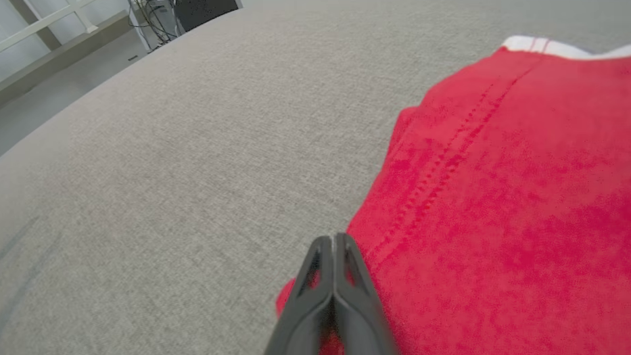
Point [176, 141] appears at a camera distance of 9 inches.
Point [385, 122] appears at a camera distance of 7 inches.
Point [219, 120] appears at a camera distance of 9 inches.
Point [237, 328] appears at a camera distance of 5 inches.
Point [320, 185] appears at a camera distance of 6 inches.
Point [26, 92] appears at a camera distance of 59 inches.
